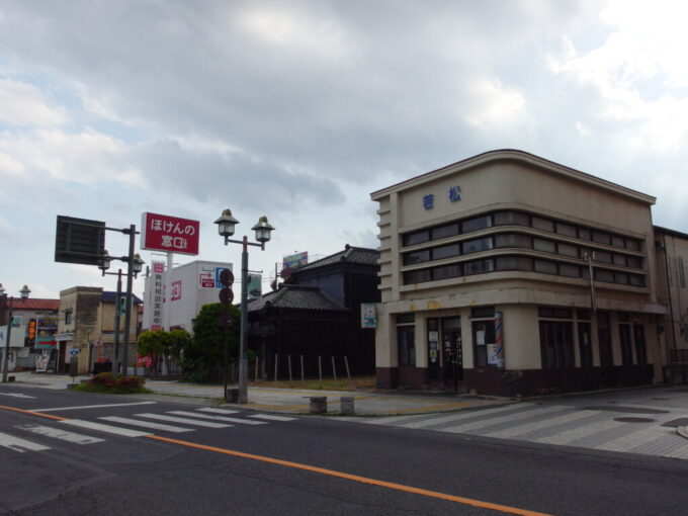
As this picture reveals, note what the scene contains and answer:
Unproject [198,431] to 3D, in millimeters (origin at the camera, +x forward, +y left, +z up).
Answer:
(11867, 3279, -3918)

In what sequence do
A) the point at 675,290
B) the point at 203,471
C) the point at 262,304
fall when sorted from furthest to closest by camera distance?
the point at 262,304 > the point at 675,290 > the point at 203,471

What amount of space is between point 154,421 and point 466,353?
36.7ft

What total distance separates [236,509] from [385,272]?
58.4ft

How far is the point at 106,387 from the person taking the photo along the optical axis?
2398 cm

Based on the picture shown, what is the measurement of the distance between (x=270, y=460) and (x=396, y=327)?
14649mm

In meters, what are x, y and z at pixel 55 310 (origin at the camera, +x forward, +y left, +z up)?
(71.56, 39.33, -7.10)

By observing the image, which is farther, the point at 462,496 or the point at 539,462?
the point at 539,462

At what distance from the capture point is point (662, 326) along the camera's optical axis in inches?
990

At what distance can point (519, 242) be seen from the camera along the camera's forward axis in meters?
19.0

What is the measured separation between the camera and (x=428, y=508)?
19.6 ft

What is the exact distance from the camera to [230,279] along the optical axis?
19.5m

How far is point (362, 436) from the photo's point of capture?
11.1 meters

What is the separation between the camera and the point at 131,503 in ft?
20.8

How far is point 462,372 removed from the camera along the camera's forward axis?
20.1 metres

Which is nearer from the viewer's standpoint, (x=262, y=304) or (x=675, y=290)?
(x=675, y=290)

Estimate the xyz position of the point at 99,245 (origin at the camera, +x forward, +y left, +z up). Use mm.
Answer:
(20141, 9364, 485)

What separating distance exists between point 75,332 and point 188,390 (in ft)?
97.2

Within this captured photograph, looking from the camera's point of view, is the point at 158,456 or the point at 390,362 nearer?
the point at 158,456

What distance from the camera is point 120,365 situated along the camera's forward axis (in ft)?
143

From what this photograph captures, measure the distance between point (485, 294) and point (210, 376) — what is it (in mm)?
18231

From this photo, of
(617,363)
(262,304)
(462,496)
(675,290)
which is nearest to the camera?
(462,496)

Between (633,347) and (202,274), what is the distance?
27.2 meters
